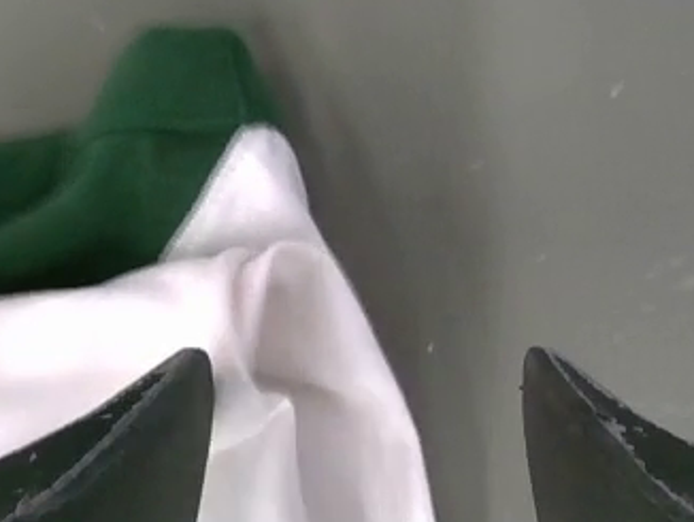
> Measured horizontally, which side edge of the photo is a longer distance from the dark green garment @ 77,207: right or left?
right
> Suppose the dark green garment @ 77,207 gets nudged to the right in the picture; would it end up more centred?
yes
